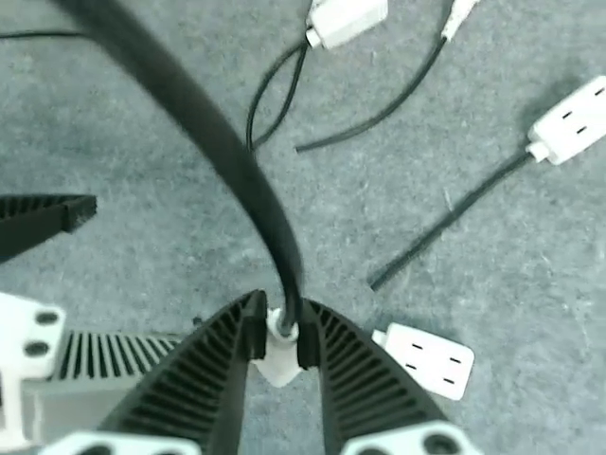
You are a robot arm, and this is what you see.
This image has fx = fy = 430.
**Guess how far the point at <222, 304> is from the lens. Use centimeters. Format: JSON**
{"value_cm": 28.4}

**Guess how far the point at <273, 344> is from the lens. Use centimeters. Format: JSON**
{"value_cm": 12.6}

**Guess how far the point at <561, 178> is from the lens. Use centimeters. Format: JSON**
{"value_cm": 25.9}

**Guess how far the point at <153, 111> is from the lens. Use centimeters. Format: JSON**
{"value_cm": 31.7}

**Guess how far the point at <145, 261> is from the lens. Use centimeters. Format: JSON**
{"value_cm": 29.6}

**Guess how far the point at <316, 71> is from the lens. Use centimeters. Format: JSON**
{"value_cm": 30.0}

